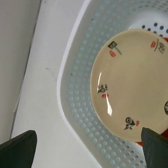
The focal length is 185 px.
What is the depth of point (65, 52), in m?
0.300
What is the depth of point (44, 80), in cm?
53.1
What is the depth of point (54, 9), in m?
0.464
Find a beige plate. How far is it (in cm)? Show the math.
Pixel: (136, 82)
Edge pixels: (137, 29), (137, 142)
Span in pixels = 142 - 29 = 113 px
Actual span ≈ 15.0 cm
Depth = focal length · actual span / span in pixels = 185 · 15.0 / 113 = 24.6 cm
